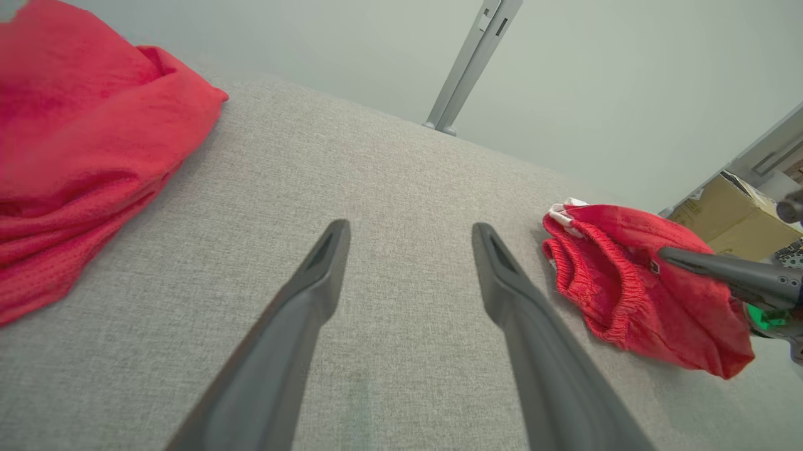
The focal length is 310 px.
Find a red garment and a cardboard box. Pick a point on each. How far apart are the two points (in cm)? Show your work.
Red garment: pixel (659, 309), depth ≈ 23.1 cm
Cardboard box: pixel (731, 218), depth ≈ 88.5 cm
Gap across the image ≈ 81.4 cm
Depth gap = 88.5 - 23.1 = 65.4 cm
Distance = √(gap across the image² + depth gap²) = √(81.4² + 65.4²) = 104.4 cm
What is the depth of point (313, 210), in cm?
21.5
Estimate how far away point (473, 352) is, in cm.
19.4
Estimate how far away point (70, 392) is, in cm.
11.0
